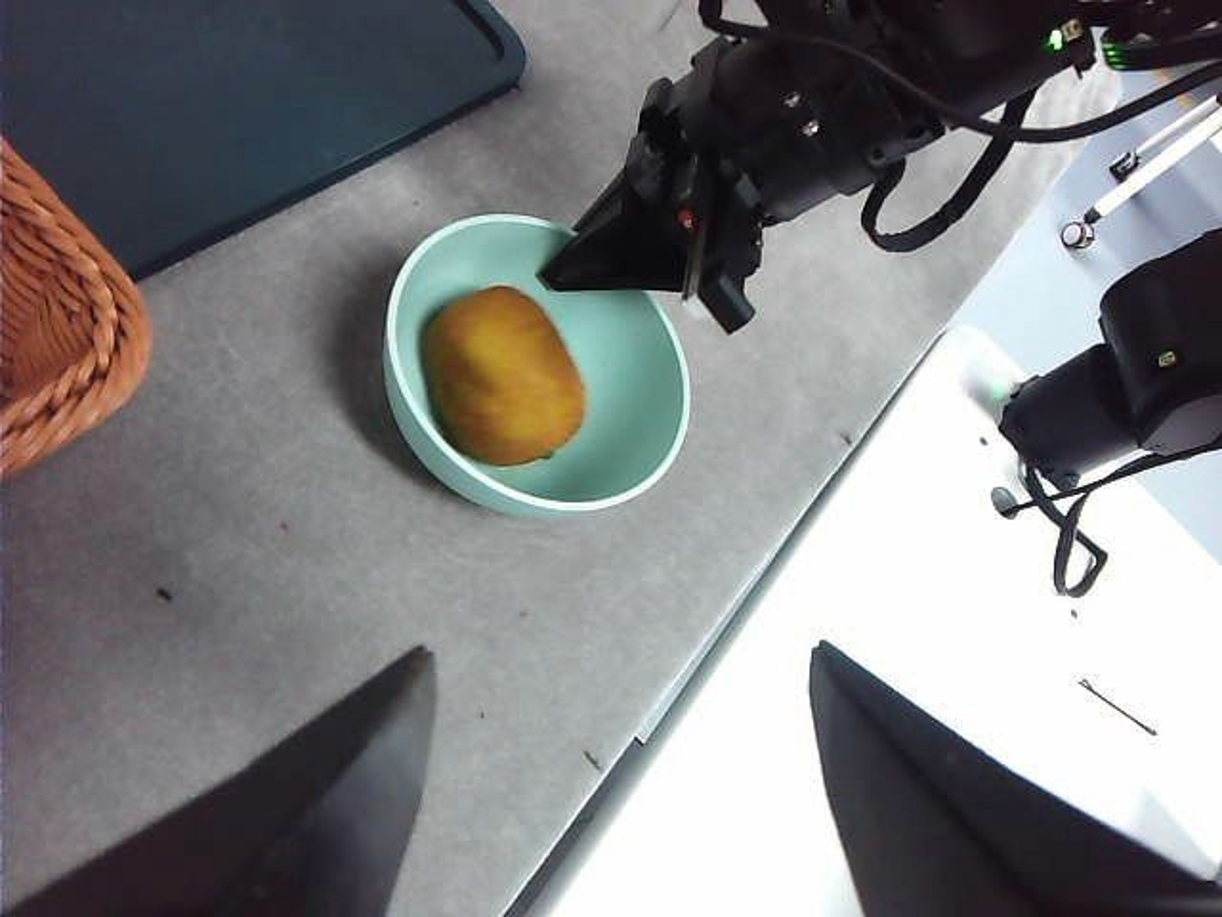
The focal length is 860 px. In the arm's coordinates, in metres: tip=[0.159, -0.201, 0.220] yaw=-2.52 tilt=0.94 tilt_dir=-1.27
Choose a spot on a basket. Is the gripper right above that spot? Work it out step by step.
Basket: pixel (73, 319)
Going straight down, the gripper lands at: (386, 835)
Offset right in the picture ≈ -0.117 m
Offset up in the picture ≈ 0.124 m
Picture right, in the arm's axes = (cos(yaw), sin(yaw)) = (cos(-2.52), sin(-2.52)) = (-0.813, -0.582)
Picture up, in the arm's axes = (-sin(yaw), cos(yaw)) = (0.582, -0.813)
Move = offset right × picture right + offset up × picture up = -0.117 × (-0.813, -0.582) + 0.124 × (0.582, -0.813) = (0.167, -0.033) m
Goal = tip + move = (0.159, -0.201) + (0.167, -0.033) = (0.326, -0.234) m
Length of the move = √(0.167² + (-0.033)²) = 0.170 m
Lined up (within 0.02 m)? 0.170 ≥ 0.02, so no
